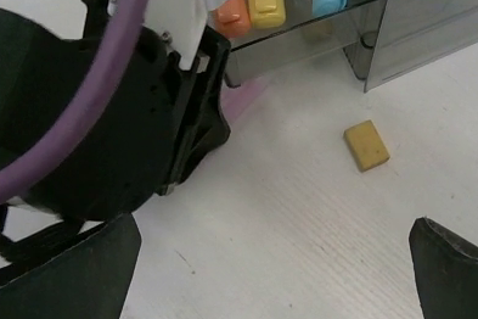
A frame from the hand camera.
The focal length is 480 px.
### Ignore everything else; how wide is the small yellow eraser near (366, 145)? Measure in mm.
25

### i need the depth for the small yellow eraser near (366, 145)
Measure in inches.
13.6

